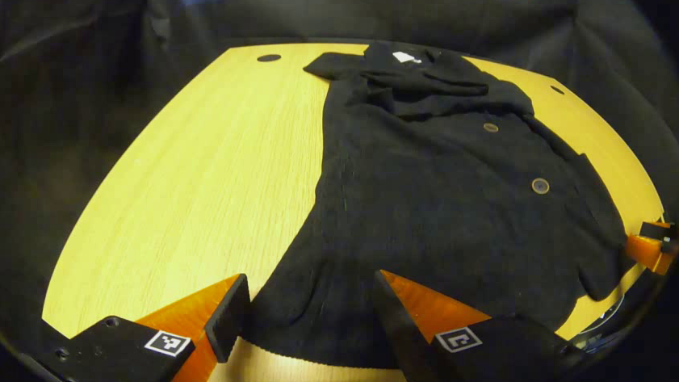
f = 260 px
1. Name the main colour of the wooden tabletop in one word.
Yellow
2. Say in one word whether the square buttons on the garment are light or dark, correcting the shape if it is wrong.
Round
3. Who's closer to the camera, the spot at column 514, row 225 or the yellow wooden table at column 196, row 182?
the spot at column 514, row 225
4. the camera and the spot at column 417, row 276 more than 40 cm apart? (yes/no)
no
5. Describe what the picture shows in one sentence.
A black garment with buttons lies spread out on a yellowish wooden table, with orange and black gripper parts at the edge of the view and dark fabric behind.
